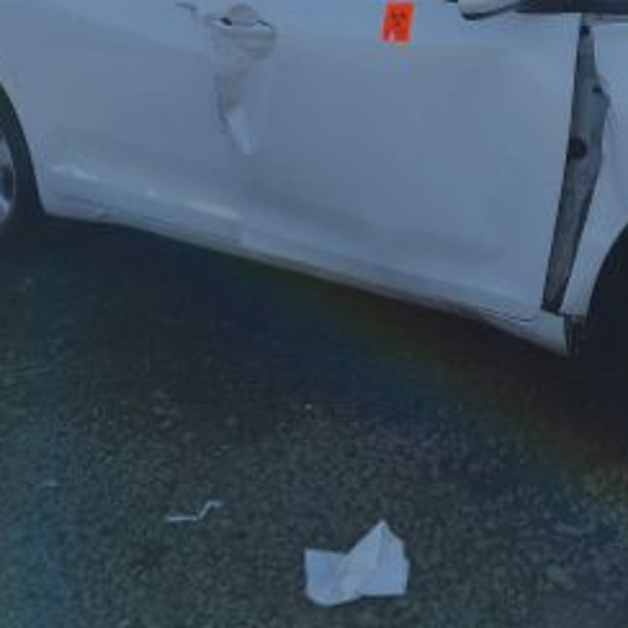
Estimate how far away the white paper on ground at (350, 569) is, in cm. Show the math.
Edges: (302, 563), (409, 563)
Physical span ≈ 25.2 cm
Span in pixels = 409 - 302 = 107 px
Focal length ≈ 1280 px
Distance from the camera = focal length × physical span / span in pixels = 1280 × 25.2 / 107 = 301.5 cm
